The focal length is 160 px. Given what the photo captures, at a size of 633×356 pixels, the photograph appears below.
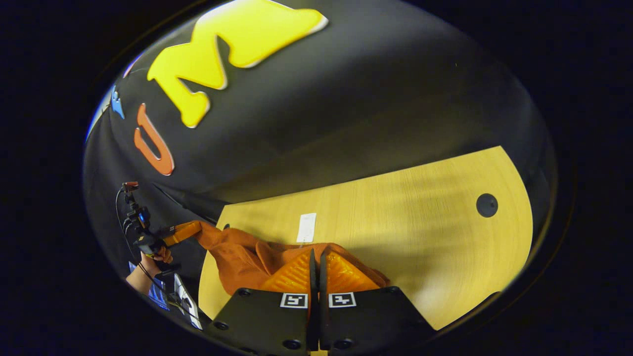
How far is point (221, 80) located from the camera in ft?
0.564

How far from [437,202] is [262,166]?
1.362 feet

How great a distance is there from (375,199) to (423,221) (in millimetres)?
127

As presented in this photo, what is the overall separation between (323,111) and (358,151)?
122 mm

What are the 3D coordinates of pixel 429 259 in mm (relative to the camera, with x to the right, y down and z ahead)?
(193, 153, 191)

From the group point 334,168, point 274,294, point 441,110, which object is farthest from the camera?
point 334,168

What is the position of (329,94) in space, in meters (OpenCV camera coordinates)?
(0.018, -0.148, 0.205)

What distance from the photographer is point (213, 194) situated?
590mm

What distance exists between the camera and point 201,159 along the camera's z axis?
36.4 centimetres

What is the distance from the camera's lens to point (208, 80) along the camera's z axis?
0.165 m

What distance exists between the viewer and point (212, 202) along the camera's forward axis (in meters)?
0.729

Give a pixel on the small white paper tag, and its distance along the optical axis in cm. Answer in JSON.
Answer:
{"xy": [306, 228], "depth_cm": 39.1}

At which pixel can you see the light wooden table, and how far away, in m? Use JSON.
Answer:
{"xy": [420, 222], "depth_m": 0.250}

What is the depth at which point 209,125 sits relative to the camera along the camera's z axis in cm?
26.0

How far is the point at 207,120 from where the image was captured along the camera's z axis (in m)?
0.247

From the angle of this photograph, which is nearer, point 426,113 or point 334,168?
point 426,113

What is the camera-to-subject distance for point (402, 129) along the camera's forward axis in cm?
24.2

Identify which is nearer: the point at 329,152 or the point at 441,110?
the point at 441,110

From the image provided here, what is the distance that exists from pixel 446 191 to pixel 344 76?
1.013ft
